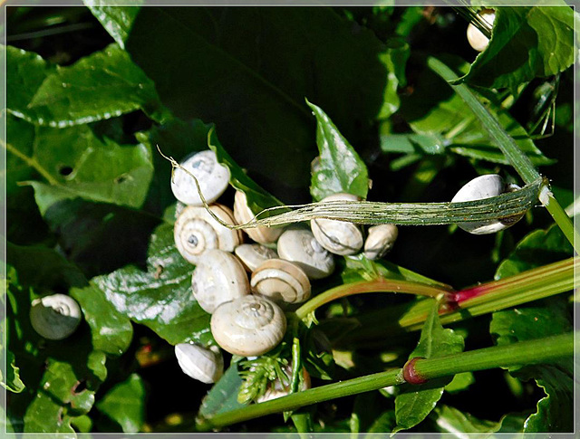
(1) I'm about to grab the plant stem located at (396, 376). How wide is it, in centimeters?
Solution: 0.5
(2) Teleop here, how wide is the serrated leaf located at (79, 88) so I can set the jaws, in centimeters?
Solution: 1.6
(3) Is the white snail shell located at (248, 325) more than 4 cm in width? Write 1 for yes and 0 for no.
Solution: 0
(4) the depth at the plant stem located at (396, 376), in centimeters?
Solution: 21.6
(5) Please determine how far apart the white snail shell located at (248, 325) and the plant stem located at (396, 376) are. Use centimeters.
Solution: 3.3
